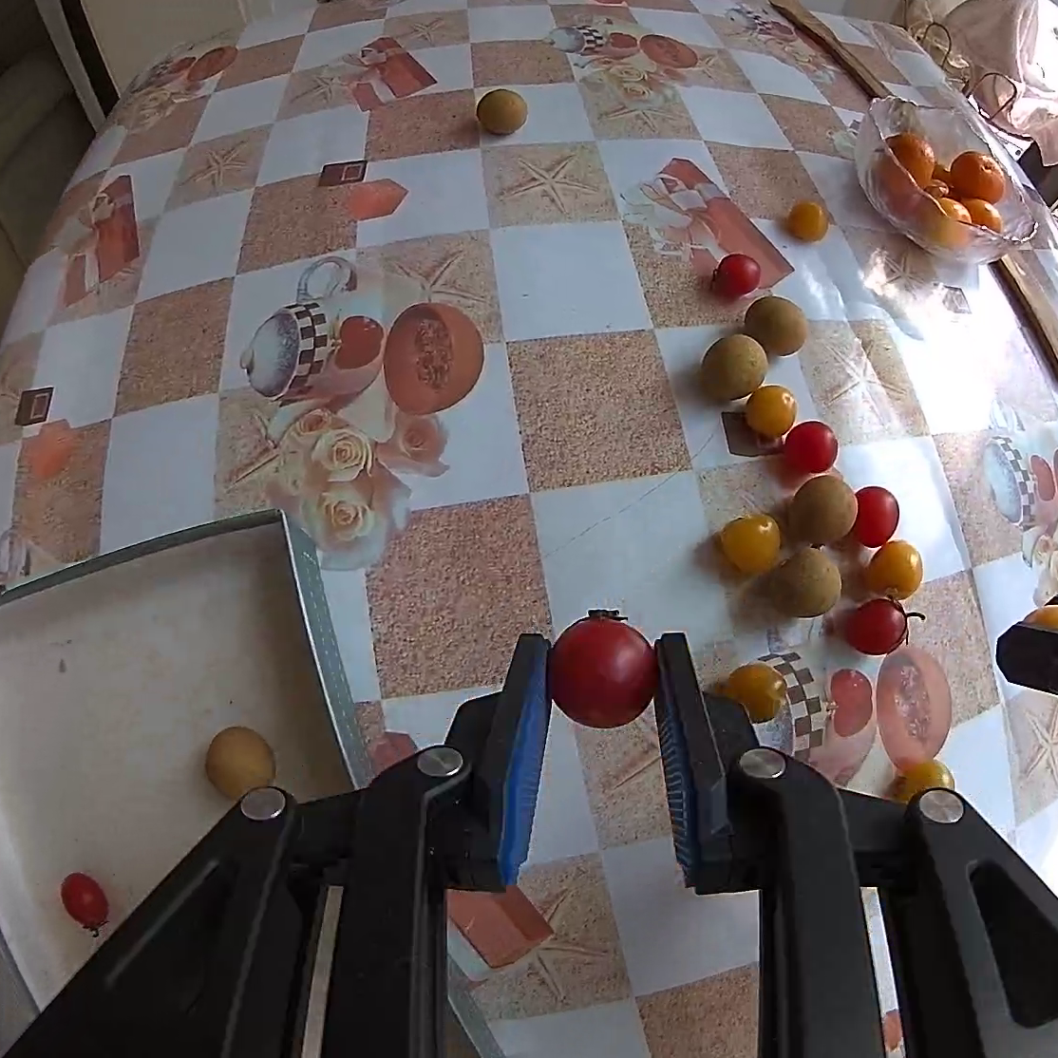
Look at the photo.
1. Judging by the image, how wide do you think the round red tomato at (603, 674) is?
2.4 centimeters
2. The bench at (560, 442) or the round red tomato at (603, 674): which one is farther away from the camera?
The bench
